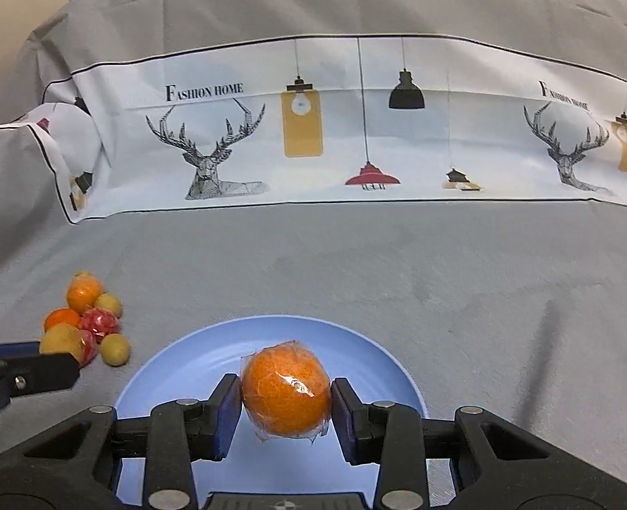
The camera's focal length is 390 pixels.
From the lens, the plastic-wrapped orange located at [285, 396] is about 121 millimetres away.
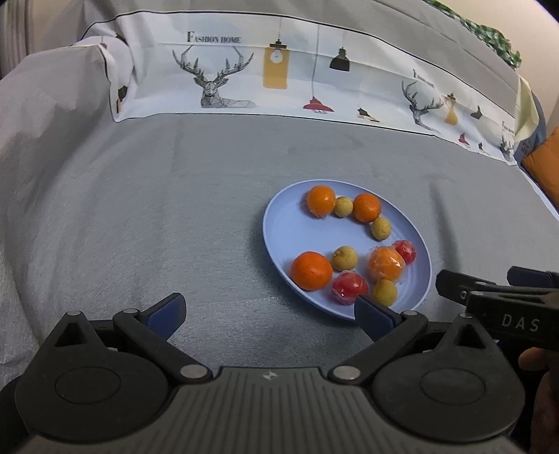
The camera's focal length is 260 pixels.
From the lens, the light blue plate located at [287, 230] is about 290 millimetres away.
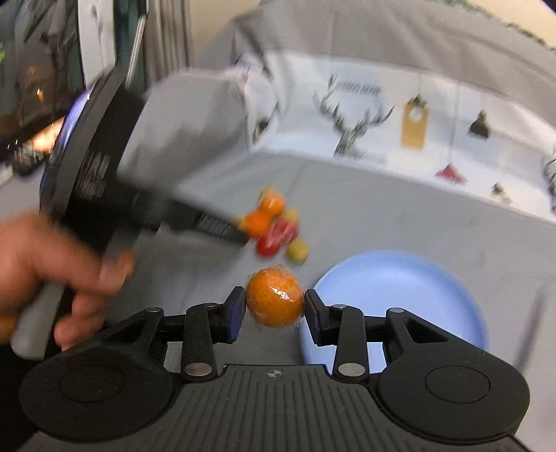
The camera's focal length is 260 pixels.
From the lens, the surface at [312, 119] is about 589 millimetres away.
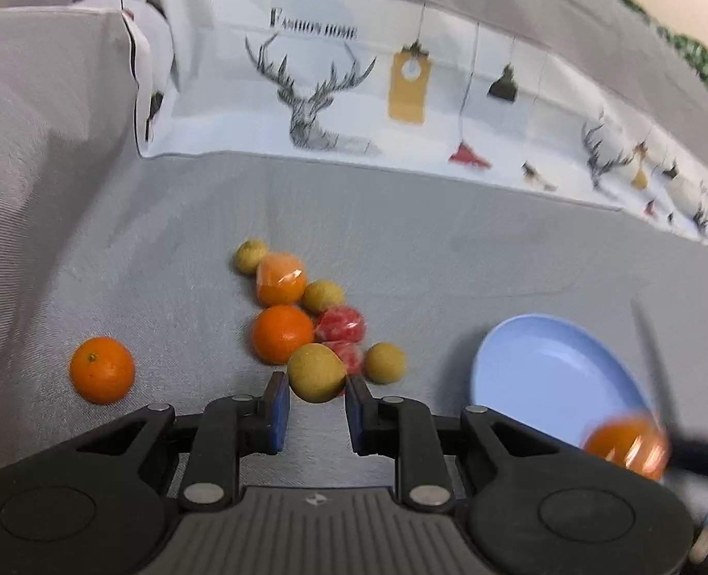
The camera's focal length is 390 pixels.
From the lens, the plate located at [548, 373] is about 287 millimetres away.
